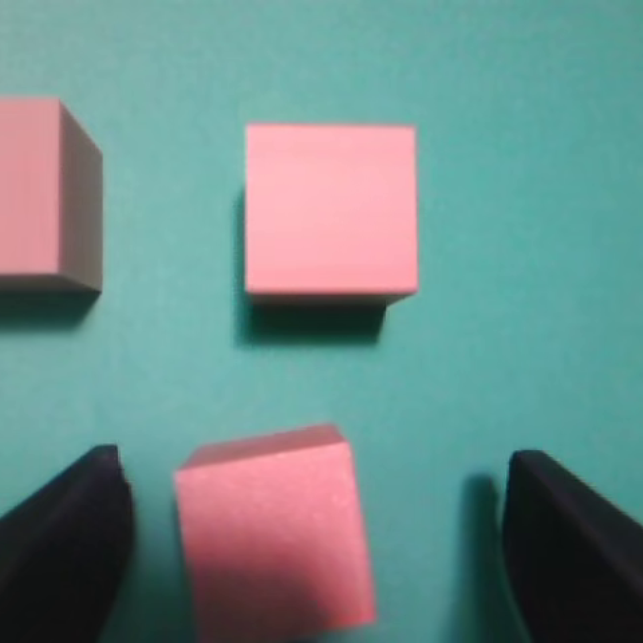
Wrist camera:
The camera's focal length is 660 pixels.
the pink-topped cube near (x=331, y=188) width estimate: 3.0cm.
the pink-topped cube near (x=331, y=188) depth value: 11.7cm.
